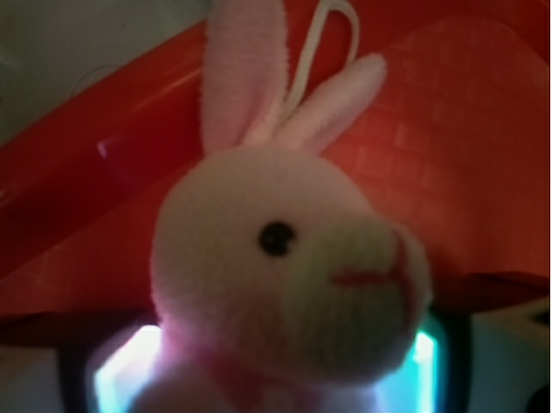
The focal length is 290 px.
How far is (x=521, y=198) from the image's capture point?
67 mm

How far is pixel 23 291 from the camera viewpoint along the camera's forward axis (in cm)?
6.2

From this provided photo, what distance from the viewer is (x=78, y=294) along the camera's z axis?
2.44 inches

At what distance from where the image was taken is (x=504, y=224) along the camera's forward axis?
67 mm

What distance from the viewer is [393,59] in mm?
67

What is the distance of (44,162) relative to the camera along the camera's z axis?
4.9 centimetres

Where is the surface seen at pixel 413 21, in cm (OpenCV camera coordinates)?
(3.7, -4.6, 6.5)

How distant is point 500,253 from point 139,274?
87mm

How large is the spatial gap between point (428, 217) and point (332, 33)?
0.152 feet

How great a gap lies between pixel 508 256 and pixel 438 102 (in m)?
0.043

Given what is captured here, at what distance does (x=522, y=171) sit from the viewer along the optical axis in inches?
2.66

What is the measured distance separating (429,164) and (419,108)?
1.4 cm

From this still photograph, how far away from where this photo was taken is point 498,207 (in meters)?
0.067

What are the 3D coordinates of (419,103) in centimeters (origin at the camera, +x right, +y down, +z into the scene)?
(3.8, -2.6, 6.7)

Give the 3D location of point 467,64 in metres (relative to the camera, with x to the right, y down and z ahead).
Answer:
(0.053, -0.038, 0.067)

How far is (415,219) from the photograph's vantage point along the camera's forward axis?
66 millimetres

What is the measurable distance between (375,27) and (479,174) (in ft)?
0.142
